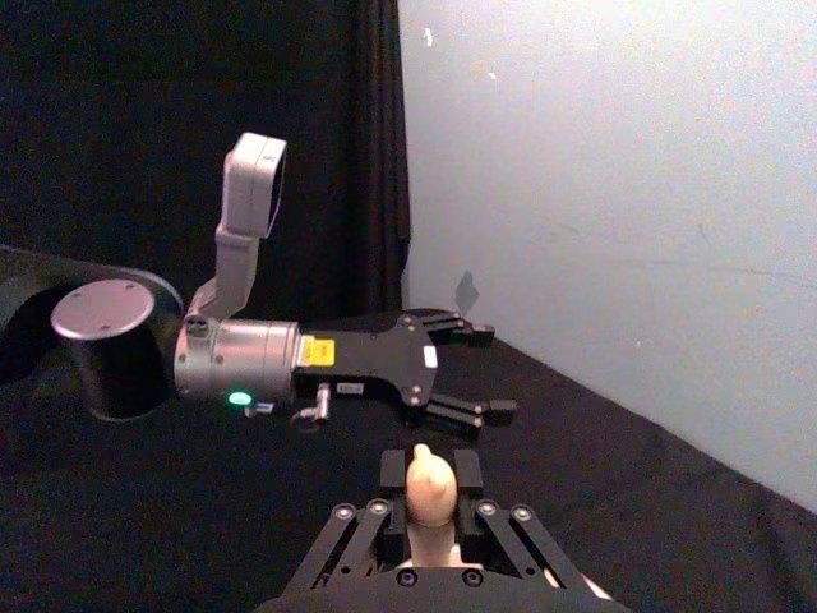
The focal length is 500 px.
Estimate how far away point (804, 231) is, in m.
0.39
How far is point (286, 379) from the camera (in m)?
0.33
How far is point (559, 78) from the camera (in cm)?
58.8
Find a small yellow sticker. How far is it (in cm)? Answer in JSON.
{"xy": [319, 350], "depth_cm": 34.8}
